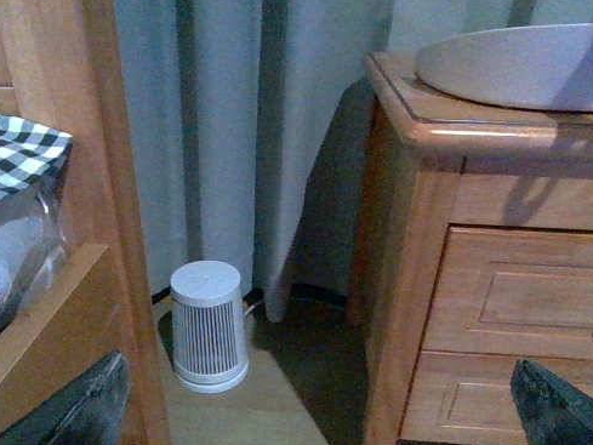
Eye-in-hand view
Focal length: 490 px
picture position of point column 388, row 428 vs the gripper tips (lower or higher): lower
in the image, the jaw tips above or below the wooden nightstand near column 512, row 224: below
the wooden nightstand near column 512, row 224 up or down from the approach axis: down
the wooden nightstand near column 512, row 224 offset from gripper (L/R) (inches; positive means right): 7.7
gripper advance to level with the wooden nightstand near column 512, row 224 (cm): 30.2
